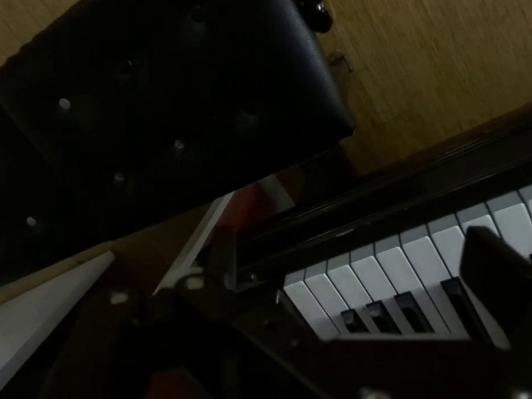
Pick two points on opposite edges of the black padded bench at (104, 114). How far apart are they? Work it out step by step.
Physical span ≈ 35.1 cm
Edge pixels: (63, 14), (150, 225)
Span in the image = √((150 − 63)² + (225 − 14)²) = 228 px
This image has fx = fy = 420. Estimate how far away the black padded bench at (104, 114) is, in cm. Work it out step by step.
Distance from the camera = focal length × physical span ÷ span in the image = 420 × 35.1 ÷ 228 = 64.7 cm
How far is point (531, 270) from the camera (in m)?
0.127
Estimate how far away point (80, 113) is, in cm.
66.4
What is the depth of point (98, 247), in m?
1.413
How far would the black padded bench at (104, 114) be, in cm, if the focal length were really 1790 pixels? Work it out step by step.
Distance from the camera = focal length × physical span ÷ span in the image = 1790 × 35.1 ÷ 228 = 275.6 cm
